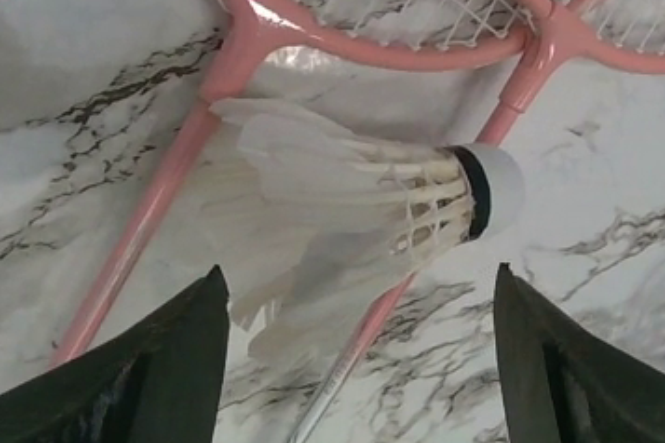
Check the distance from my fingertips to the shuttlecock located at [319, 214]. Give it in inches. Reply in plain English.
The Euclidean distance from the gripper fingertips to the shuttlecock located at [319, 214] is 0.7 inches.
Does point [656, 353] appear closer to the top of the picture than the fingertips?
No.
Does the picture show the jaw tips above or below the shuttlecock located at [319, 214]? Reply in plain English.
In the picture, the jaw tips are below the shuttlecock located at [319, 214].
